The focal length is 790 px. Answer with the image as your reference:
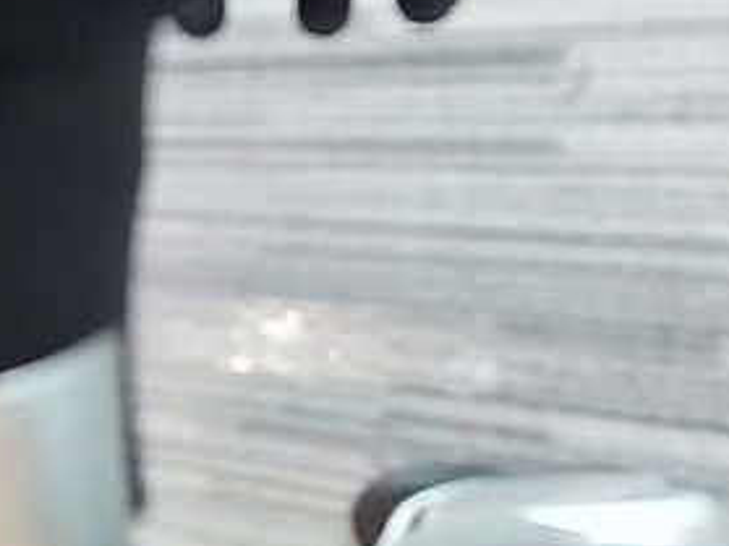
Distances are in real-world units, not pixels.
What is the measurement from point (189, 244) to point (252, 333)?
87mm

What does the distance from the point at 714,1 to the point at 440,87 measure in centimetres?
17.7

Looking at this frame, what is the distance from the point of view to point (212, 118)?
0.613 meters

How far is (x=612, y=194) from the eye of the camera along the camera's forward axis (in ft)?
1.787

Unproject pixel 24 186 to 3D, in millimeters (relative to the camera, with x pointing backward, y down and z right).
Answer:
(-45, -5, -20)

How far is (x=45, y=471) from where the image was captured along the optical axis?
2.71 inches

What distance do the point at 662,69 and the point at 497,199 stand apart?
13.3 centimetres

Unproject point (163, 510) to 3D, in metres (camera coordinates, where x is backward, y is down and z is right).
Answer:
(-0.561, 0.169, -0.143)

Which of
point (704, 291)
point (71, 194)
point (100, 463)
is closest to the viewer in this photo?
point (71, 194)

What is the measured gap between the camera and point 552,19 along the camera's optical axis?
57.1 cm

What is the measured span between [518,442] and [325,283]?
0.159m

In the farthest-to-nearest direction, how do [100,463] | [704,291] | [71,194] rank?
[704,291] → [100,463] → [71,194]

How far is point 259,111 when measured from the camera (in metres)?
0.605

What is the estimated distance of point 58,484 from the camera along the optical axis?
0.070 metres

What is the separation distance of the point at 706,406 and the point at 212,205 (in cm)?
34.4

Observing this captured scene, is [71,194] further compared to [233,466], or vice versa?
[233,466]

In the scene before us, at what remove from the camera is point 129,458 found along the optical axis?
0.082 metres

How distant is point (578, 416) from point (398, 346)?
0.374ft

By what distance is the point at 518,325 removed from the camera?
0.540 metres

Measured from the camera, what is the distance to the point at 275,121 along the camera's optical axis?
0.601 meters

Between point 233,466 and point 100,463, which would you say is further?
point 233,466

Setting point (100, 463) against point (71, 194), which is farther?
point (100, 463)

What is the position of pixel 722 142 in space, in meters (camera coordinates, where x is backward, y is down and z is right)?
(-0.540, -0.084, 0.218)
